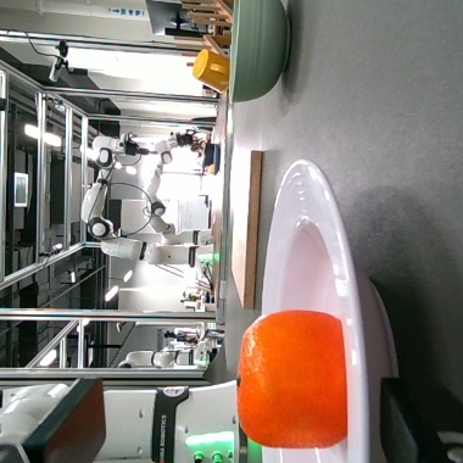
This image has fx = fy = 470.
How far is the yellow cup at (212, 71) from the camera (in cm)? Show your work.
Real size ≈ 6.7 cm
Endpoints: (206, 84), (221, 55)
Size in pixels = sqrt((221 - 206)^2 + (84 - 55)^2) = 33 px
Depth = focal length * real size / size in pixels = 470 * 6.7 / 33 = 95.4 cm
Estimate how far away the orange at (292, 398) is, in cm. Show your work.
Real size ≈ 6.0 cm
Endpoints: (292, 311), (292, 447)
Size in pixels = 447 - 311 = 136 px
Depth = focal length * real size / size in pixels = 470 * 6.0 / 136 = 20.7 cm
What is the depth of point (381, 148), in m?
0.23
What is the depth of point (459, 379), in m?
0.15
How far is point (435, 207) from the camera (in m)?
0.17
